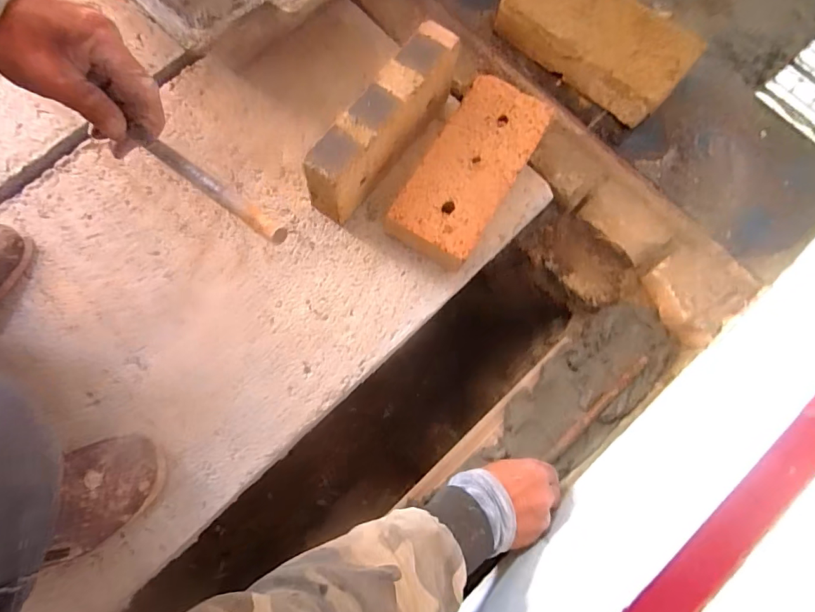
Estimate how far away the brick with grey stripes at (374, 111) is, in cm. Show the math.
Edge pixels: (454, 33), (313, 205)
True size ≈ 26.8 cm
Size in pixels = √((454 - 313)² + (205 - 33)²) = 222 px
Focal length ≈ 440 px
Depth = focal length · true size / size in pixels = 440 · 26.8 / 222 = 53.1 cm
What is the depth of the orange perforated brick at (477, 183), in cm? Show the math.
Edge pixels: (517, 88), (417, 250)
True size ≈ 23.7 cm
Size in pixels = √((517 - 417)² + (250 - 88)²) = 190 px
Depth = focal length · true size / size in pixels = 440 · 23.7 / 190 = 54.9 cm
